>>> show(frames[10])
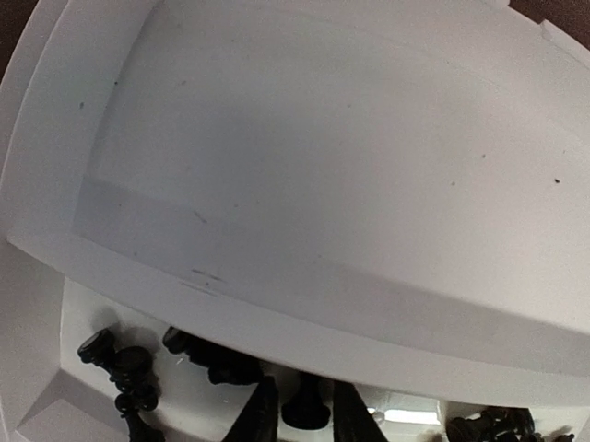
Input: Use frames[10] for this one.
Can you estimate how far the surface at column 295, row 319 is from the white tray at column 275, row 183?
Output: 4.3 cm
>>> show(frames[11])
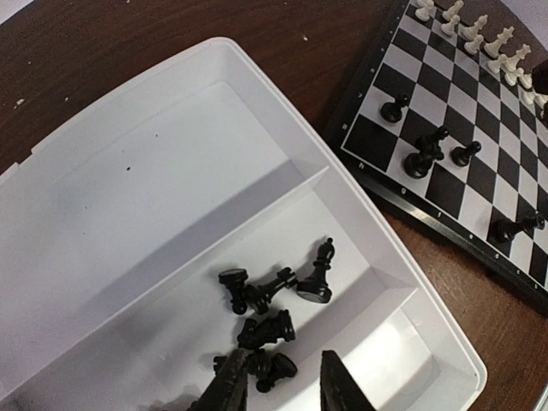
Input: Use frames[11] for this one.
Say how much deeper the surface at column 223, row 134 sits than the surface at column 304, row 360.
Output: 2.6 cm
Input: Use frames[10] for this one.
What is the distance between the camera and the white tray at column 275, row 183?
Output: 9.3 cm
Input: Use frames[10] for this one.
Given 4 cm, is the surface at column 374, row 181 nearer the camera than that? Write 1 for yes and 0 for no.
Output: 0
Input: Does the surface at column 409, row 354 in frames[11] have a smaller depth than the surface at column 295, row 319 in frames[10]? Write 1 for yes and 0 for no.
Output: 0
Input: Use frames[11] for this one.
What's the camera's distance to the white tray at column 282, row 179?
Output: 17.4 cm
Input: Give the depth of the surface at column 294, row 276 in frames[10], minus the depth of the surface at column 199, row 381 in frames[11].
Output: -4.4 cm
